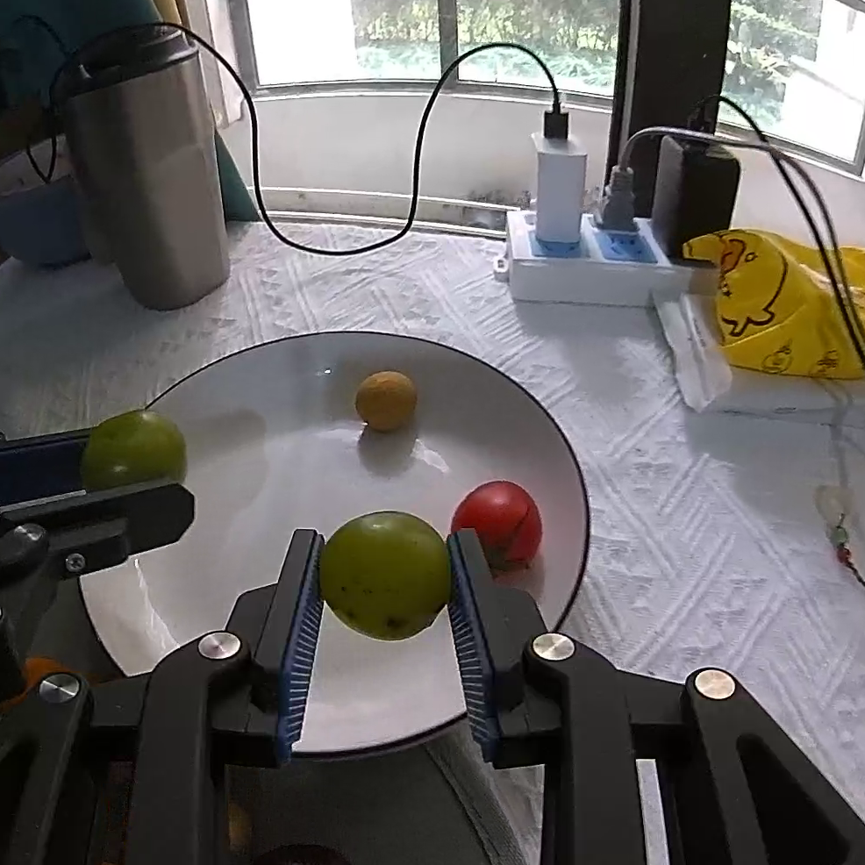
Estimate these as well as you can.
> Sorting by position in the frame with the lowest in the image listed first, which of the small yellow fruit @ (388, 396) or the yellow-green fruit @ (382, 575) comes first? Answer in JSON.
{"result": "the yellow-green fruit"}
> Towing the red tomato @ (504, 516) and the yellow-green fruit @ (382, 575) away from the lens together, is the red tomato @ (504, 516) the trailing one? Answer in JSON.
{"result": "no"}
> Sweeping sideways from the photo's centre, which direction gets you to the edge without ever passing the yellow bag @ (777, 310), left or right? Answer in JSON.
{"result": "left"}
